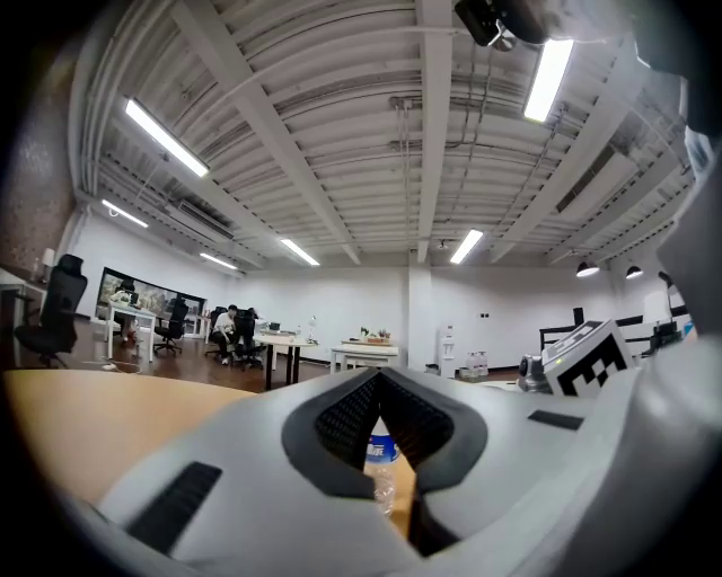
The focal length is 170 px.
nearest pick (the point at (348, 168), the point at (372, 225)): The point at (348, 168)
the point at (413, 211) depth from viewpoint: 2.53 meters
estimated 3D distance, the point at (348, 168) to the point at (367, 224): 1.22 meters
